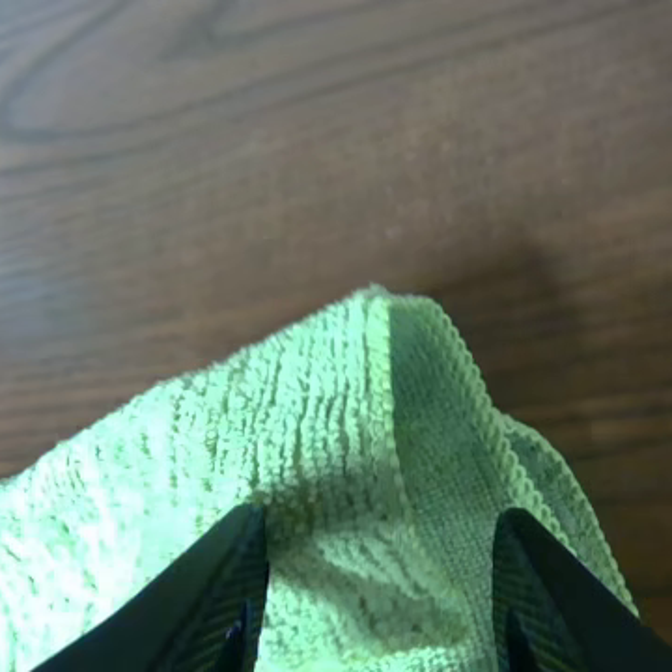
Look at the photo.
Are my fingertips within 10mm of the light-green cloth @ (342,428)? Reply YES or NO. NO
